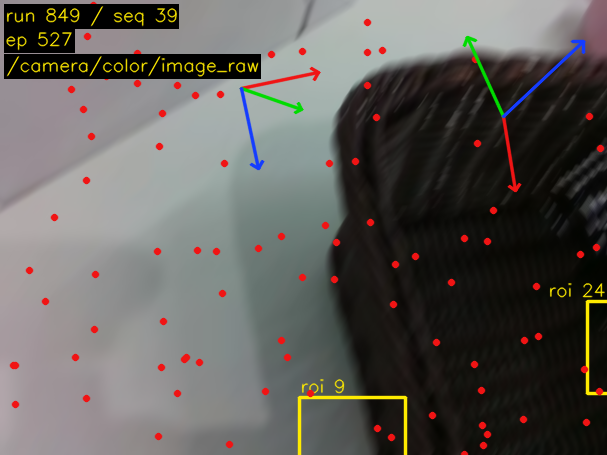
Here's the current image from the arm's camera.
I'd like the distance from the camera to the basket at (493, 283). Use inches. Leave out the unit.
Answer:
12.2
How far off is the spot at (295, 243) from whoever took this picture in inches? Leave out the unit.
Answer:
11.8
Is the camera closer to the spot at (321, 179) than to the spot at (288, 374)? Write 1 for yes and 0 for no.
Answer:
0
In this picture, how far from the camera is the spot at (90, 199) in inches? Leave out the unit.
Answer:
11.2
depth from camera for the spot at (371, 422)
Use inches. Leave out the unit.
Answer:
10.3
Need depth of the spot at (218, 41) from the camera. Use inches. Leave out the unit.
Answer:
11.3
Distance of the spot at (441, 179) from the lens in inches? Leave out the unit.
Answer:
11.8
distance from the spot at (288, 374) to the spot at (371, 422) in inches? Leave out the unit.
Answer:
1.7
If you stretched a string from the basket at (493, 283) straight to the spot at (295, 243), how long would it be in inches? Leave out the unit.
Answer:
4.3
